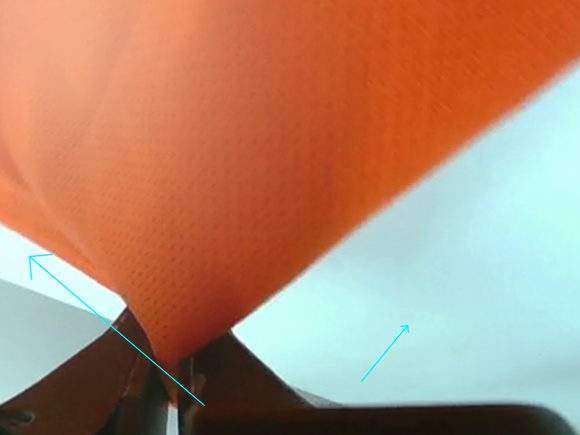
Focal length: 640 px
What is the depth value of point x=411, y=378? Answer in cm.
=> 29 centimeters
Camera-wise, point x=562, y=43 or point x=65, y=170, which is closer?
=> point x=562, y=43
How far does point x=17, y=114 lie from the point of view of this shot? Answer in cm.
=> 13 centimeters
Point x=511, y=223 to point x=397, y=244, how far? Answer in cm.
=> 3 centimeters
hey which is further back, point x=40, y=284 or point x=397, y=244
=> point x=40, y=284
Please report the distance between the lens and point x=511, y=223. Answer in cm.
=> 17 centimeters
